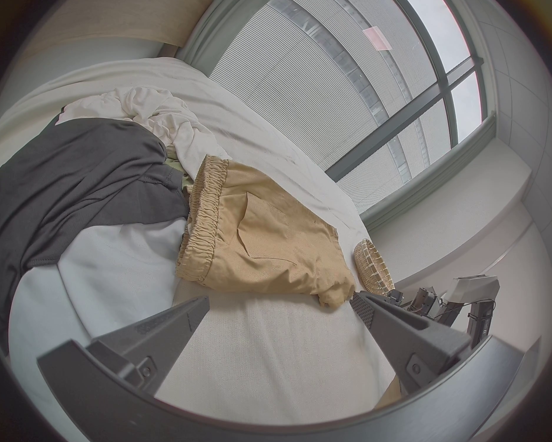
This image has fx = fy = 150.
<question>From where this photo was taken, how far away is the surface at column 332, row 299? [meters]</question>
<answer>About 0.286 meters.</answer>
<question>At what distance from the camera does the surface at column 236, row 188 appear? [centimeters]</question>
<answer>About 21.7 centimeters.</answer>
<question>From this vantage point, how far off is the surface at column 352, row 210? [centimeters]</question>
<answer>About 118.6 centimeters.</answer>
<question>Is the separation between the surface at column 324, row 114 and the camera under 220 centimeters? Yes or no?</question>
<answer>Yes.</answer>
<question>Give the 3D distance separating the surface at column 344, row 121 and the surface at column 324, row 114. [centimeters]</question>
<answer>About 19.0 centimeters.</answer>
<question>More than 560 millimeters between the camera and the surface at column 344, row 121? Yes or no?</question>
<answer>Yes.</answer>
